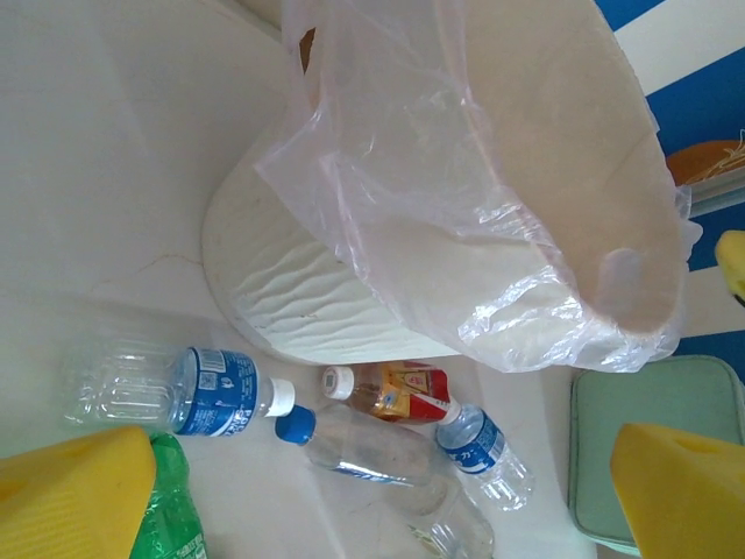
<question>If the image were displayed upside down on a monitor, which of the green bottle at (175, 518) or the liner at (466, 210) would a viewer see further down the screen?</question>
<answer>the liner</answer>
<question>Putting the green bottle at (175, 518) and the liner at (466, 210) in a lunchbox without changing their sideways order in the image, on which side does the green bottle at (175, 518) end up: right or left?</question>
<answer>left</answer>
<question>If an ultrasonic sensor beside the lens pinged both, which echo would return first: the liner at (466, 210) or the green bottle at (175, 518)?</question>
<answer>the liner</answer>
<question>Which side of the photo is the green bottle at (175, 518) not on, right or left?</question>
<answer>right</answer>
